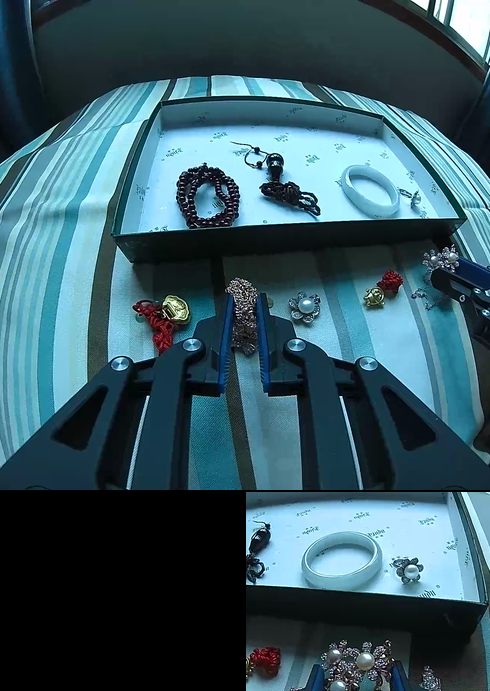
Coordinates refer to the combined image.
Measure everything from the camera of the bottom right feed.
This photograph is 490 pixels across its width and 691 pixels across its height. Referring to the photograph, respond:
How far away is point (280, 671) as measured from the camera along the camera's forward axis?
0.139 m

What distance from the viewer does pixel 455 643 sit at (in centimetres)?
14.4

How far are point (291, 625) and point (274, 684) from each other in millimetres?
47

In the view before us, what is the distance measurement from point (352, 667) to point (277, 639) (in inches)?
2.77

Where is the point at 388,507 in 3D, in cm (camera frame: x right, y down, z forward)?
(2.5, -9.9, 26.6)

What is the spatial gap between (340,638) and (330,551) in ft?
0.311

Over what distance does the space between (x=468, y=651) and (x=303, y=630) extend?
0.114 m

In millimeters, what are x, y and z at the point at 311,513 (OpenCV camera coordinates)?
(-69, -97, 273)

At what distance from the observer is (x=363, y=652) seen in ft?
0.385

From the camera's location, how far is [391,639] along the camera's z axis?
150mm

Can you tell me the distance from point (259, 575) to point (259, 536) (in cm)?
5.5

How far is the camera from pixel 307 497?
1.002 ft

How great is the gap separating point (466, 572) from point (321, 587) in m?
0.114

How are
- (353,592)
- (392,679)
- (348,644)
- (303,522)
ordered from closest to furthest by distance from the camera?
1. (392,679)
2. (353,592)
3. (348,644)
4. (303,522)

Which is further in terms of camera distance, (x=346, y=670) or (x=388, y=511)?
(x=388, y=511)

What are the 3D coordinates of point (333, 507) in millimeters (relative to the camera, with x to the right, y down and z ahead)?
(-42, -105, 278)

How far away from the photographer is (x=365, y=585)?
0.598 feet

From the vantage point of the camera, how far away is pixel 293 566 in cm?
20.7

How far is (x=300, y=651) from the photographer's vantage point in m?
0.148

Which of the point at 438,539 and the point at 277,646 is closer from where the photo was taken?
the point at 277,646

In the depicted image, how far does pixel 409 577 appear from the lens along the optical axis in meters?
0.173

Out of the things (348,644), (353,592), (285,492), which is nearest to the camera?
(353,592)

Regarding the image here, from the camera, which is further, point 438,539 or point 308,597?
point 438,539
